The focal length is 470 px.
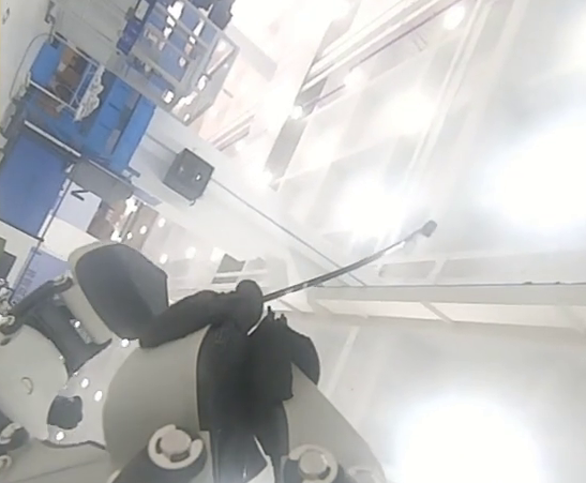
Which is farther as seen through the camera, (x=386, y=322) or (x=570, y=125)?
(x=386, y=322)

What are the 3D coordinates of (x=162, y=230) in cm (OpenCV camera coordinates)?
(-188.8, -8.2, 684.5)

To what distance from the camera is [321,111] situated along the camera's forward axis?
264.17 inches

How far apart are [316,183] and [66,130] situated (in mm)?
2971

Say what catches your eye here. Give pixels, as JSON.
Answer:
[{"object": "zip tie", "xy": [336, 272]}]

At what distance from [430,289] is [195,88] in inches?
130.36

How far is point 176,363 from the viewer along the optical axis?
0.104 m

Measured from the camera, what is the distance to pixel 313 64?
22.972ft

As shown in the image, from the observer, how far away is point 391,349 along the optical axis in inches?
200.93

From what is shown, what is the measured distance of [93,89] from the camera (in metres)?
5.043

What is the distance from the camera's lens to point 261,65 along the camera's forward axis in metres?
6.623

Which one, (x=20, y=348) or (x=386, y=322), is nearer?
(x=20, y=348)

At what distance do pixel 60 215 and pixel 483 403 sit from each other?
16.328 ft

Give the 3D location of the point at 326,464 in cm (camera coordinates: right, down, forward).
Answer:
(0.6, 4.2, 8.4)

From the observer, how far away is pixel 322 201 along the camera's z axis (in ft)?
20.772

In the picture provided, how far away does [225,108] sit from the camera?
22.096ft

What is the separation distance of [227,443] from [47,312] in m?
0.153

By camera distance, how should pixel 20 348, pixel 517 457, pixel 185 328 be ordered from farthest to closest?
pixel 517 457
pixel 20 348
pixel 185 328
